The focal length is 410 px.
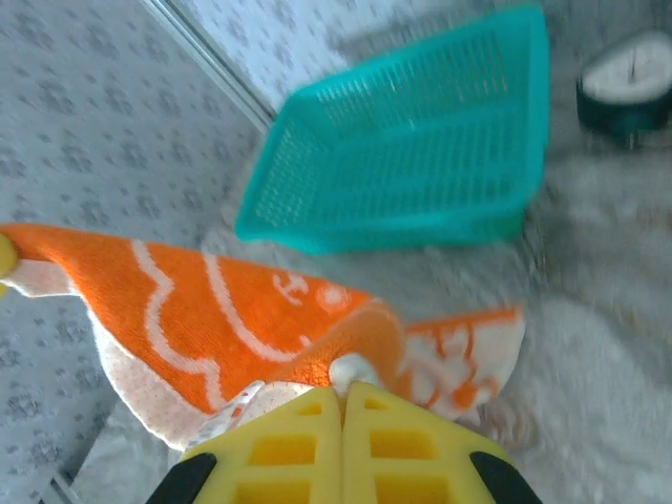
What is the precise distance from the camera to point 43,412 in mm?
610

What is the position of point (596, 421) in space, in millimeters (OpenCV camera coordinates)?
(199, 130, 311)

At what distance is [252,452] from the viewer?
67 mm

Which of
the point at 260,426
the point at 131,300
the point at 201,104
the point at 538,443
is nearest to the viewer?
the point at 260,426

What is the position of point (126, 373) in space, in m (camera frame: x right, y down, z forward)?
(-0.091, 0.052, 0.175)

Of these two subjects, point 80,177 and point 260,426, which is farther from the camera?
point 80,177

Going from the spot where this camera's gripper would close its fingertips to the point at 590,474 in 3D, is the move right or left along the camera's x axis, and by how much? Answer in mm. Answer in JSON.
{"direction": "right", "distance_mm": 185}

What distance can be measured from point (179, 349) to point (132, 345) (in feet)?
0.062

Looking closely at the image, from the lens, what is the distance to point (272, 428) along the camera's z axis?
72mm

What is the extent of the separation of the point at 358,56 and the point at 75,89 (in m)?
0.429

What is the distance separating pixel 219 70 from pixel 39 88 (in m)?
0.299

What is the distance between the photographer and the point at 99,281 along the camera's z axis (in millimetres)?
175

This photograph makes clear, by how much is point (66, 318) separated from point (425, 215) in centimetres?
57.4

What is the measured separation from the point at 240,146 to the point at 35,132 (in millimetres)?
357

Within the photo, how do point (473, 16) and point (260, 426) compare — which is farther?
point (473, 16)

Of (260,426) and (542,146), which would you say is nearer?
(260,426)

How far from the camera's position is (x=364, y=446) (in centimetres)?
6.6

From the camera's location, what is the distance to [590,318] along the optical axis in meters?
0.348

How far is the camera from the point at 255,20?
0.653 m

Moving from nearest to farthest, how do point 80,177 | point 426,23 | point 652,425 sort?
point 652,425
point 426,23
point 80,177

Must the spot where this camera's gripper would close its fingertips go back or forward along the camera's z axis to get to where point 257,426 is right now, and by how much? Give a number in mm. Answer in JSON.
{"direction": "back", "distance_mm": 21}

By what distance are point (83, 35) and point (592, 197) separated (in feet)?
2.345

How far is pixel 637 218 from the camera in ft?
1.199

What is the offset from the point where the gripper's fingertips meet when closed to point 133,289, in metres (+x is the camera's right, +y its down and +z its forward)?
(-0.091, -0.019, 0.088)

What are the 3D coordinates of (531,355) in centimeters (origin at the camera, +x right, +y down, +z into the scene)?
(17.1, 9.0, 35.8)

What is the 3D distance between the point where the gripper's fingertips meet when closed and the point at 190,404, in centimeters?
11.1

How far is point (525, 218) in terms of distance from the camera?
0.424m
